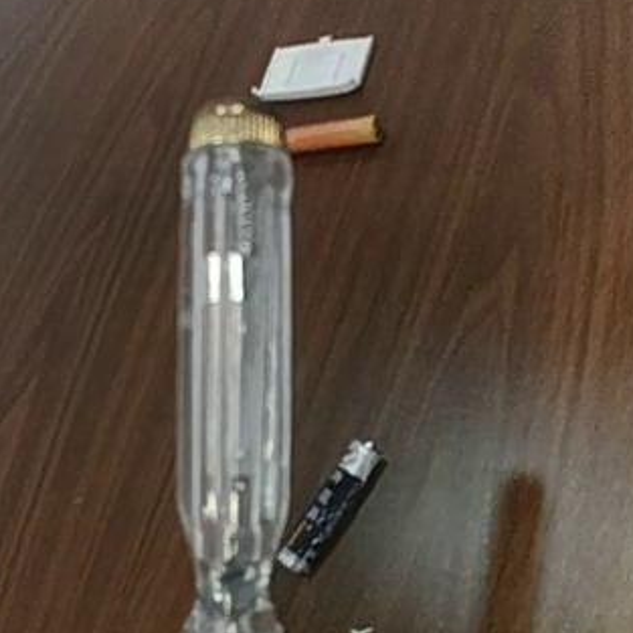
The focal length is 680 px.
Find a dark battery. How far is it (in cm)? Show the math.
Location: (348, 486)
Opposite edges: (291, 571), (374, 446)
Apparent span = √((374 − 291)² + (571 − 446)²) = 150 px
Physical span ≈ 4.3 cm
Depth = focal length × physical span ÷ apparent span = 680 × 4.3 ÷ 150 = 19.5 cm
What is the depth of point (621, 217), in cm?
18.1
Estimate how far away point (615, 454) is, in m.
0.16
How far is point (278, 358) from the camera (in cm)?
8.1
